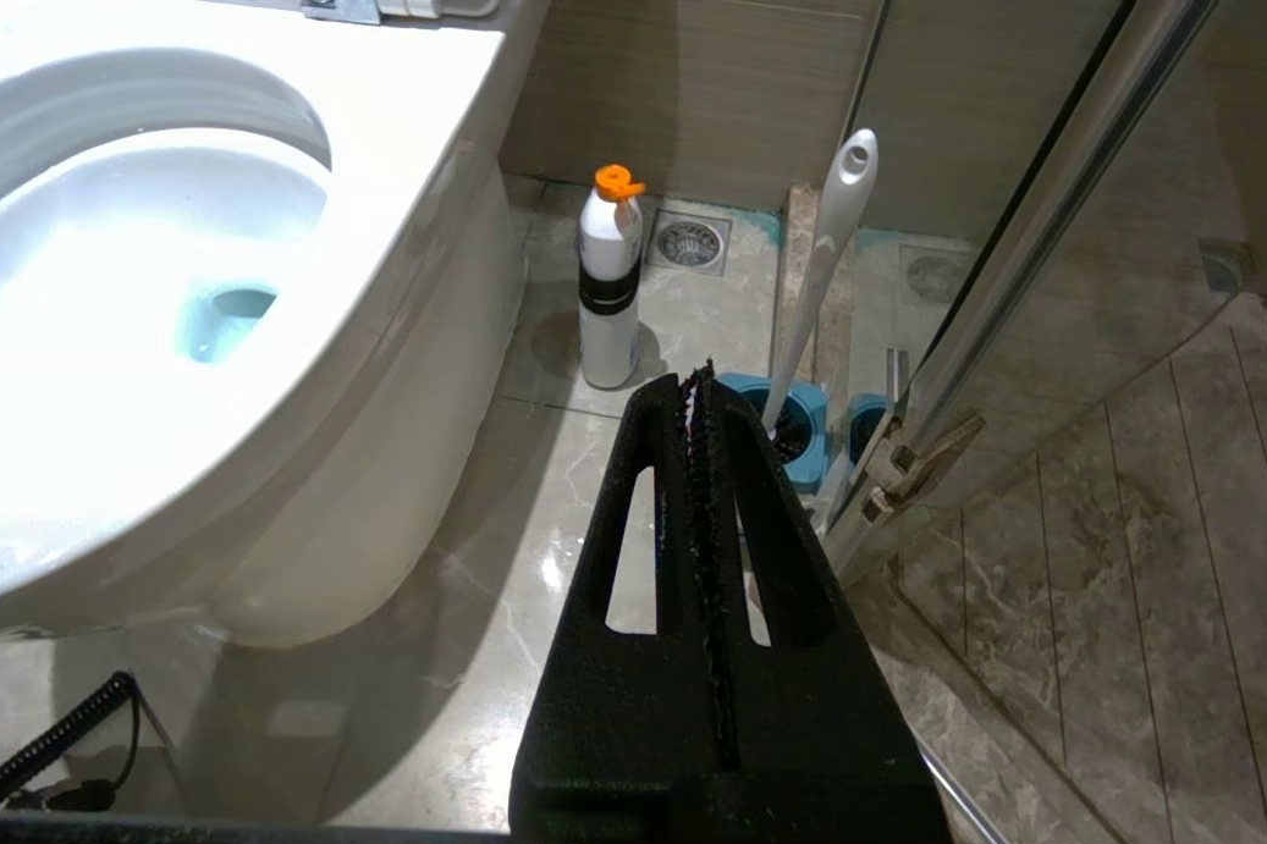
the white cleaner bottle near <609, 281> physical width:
59 mm.
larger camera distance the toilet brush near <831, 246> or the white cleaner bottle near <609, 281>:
The white cleaner bottle.
